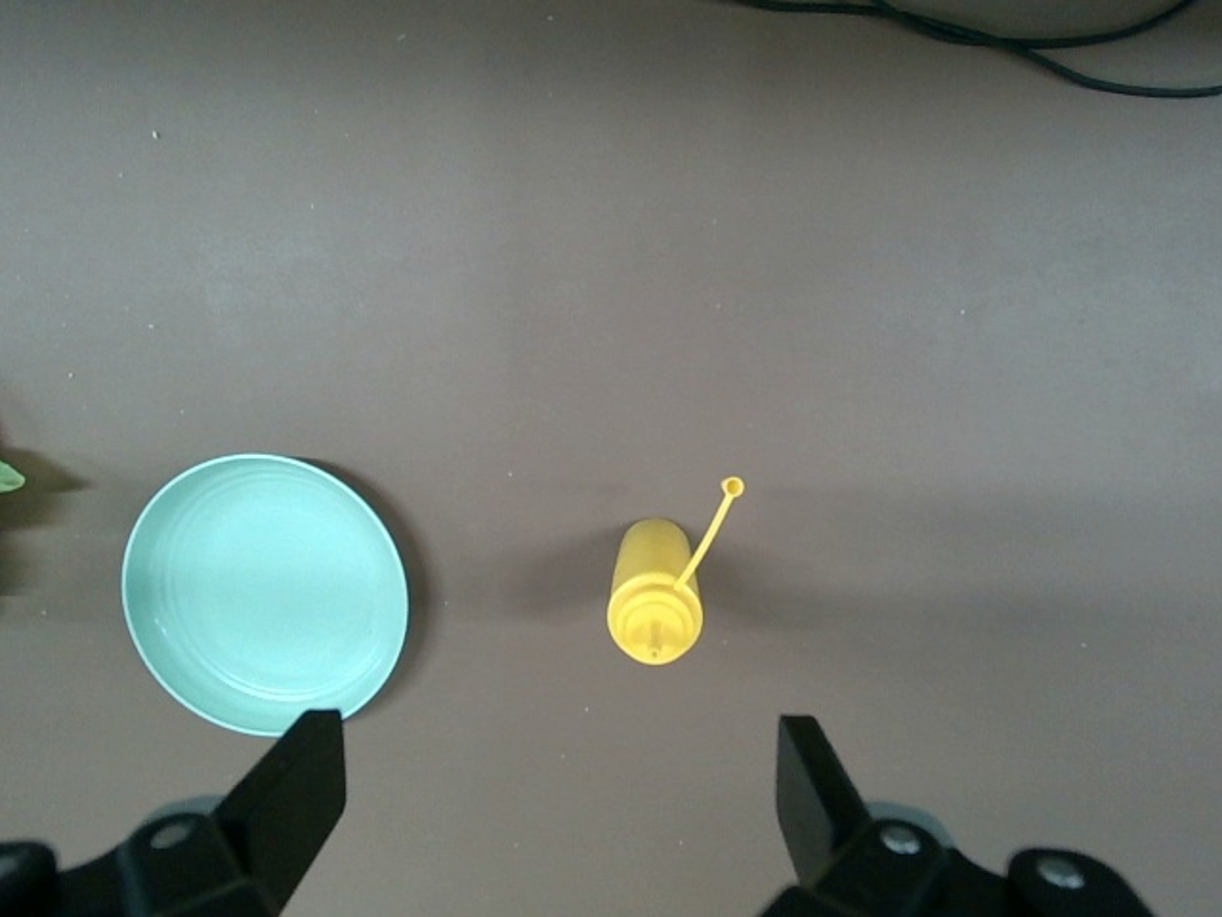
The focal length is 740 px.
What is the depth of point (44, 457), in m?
0.519
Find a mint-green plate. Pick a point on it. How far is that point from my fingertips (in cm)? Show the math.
Where the fingertips would meet: pixel (566, 731), depth: about 16.4 cm
Mint-green plate: pixel (264, 583), depth: about 51.9 cm
Ahead = object depth - fingertip depth = 51.9 - 16.4 = 35.5 cm
Right of the fingertips: about -23.7 cm
Down from the fingertips: about 2.6 cm
Straight-line distance = sqrt(ahead^2 + right^2 + down^2) = sqrt(35.5^2 + (-23.7)^2 + 2.6^2) = 42.8 cm
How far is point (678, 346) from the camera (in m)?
0.490
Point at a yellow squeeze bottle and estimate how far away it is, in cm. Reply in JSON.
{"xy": [655, 616], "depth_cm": 35.9}
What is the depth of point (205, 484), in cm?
49.8
